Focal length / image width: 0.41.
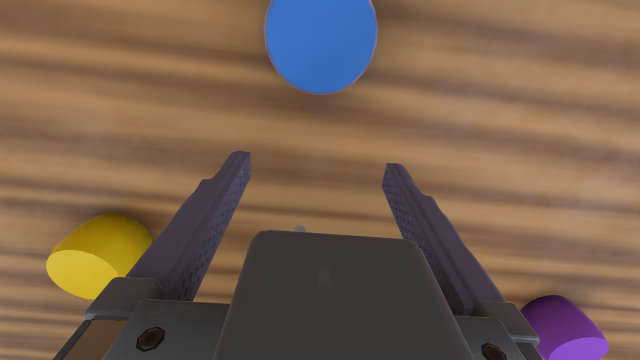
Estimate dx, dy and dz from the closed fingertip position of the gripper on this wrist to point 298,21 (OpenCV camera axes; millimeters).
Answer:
(-11, -81, -16)

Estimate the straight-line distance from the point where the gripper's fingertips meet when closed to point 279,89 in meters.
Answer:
0.09

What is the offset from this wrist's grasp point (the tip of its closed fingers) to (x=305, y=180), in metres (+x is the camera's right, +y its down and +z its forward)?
(-0.012, 0.007, 0.091)

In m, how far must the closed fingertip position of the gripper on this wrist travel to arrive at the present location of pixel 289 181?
0.10

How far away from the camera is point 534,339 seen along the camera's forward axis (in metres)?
0.07

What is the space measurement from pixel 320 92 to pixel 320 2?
4.7 cm

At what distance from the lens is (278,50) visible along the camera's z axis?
0.16 metres

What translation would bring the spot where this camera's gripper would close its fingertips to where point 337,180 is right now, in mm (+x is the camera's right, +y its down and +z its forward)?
(18, 7, 91)

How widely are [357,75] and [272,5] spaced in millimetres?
60

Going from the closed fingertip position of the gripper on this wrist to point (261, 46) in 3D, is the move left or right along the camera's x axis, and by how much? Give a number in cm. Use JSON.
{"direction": "left", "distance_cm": 4.2}

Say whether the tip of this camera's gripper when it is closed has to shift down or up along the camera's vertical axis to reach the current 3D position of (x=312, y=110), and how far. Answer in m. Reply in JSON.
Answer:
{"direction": "up", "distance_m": 0.051}

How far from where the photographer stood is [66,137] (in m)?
0.24

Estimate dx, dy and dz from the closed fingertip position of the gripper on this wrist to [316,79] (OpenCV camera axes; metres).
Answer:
(-0.001, -0.054, -0.001)

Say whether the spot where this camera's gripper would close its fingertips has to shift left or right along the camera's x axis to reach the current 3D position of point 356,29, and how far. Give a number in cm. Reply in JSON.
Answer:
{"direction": "right", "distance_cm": 2.2}

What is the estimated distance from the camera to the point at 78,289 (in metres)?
0.25

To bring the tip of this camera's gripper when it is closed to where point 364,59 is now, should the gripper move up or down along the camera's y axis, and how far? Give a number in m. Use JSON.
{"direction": "up", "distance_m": 0.064}

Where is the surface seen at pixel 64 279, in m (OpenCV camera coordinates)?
(-0.227, 0.088, 0.246)

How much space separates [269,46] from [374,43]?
0.06 m

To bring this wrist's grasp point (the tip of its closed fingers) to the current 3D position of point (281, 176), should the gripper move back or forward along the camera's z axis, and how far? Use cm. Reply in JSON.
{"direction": "forward", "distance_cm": 8.9}

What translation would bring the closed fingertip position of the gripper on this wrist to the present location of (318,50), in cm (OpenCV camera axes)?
(0.0, -6.9, -0.9)
